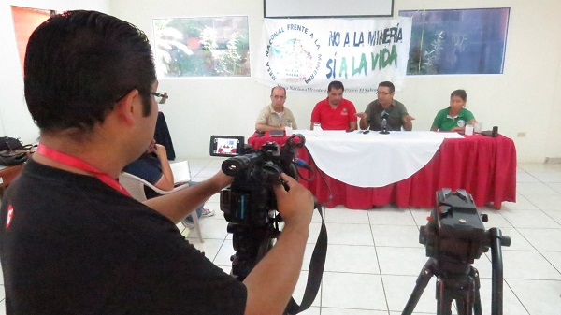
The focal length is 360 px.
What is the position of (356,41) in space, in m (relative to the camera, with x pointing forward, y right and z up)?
(4.40, 0.93, 1.42)

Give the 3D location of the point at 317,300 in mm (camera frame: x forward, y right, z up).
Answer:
(1933, 199, -769)

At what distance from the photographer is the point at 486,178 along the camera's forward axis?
9.96 feet

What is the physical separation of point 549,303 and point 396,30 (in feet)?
11.0

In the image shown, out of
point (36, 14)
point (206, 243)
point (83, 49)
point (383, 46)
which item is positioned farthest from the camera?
point (383, 46)

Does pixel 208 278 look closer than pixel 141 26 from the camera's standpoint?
Yes

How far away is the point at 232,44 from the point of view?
4656 mm

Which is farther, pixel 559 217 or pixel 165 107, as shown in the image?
pixel 165 107

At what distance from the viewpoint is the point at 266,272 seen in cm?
63

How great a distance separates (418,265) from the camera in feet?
7.39

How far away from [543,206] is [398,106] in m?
1.58

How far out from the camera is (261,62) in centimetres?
459

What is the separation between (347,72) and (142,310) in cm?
434

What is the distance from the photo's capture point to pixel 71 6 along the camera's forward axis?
4039 millimetres

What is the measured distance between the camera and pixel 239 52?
4.68 m

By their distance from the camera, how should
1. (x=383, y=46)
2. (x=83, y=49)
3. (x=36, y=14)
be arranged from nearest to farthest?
1. (x=83, y=49)
2. (x=36, y=14)
3. (x=383, y=46)

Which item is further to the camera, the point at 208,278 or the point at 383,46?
the point at 383,46

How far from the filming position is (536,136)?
14.8 feet

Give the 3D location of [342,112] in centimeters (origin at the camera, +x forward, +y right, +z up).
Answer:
(388, 67, 48)

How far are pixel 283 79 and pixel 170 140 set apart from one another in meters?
1.70

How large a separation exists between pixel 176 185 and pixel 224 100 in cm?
245

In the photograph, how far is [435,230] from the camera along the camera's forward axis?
2.79ft

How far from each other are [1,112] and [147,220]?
3473mm
